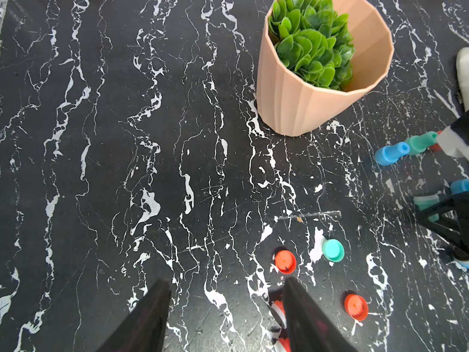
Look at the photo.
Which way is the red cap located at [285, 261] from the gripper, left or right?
right
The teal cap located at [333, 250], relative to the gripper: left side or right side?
right
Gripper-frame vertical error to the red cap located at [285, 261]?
down: 120 mm
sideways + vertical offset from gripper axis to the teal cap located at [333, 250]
right: 138 mm; down: 113 mm
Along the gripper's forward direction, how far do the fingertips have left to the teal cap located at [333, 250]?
131 mm
